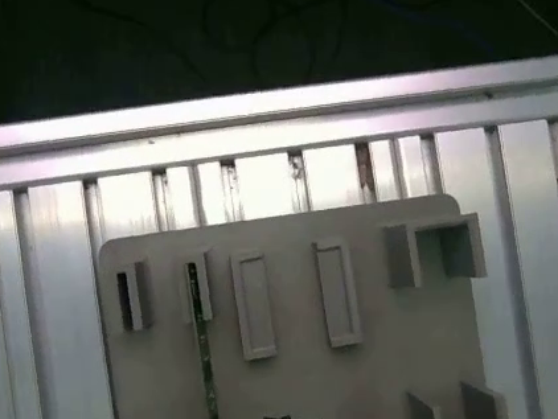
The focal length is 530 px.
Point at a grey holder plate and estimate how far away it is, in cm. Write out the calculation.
Position in the image: (341, 324)
Endpoints: (111, 379), (477, 329)
Apparent size = √((477 - 111)² + (379 - 329)²) = 369 px
Actual size ≈ 20.9 cm
Depth = focal length × actual size / apparent size = 530 × 20.9 / 369 = 30.0 cm
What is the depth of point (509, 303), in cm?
30.9
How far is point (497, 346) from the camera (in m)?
0.306
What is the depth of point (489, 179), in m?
0.311
